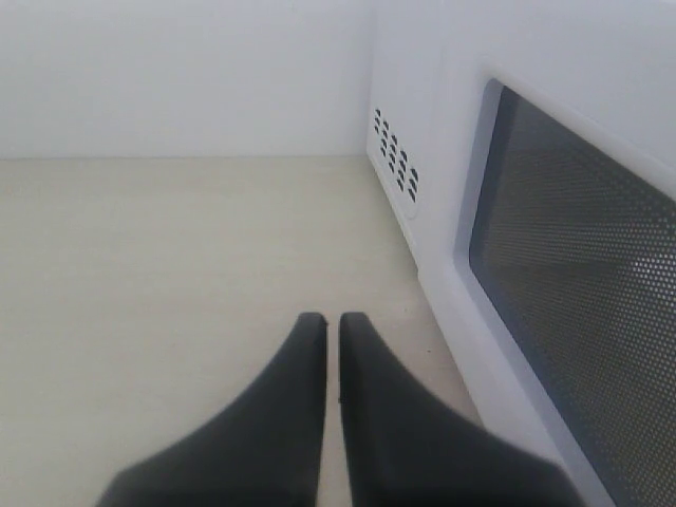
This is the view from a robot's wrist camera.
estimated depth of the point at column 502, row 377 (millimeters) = 309
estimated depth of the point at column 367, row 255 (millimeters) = 487
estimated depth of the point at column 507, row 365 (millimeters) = 300
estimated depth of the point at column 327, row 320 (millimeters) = 105
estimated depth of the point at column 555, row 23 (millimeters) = 226
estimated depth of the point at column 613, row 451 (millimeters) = 224
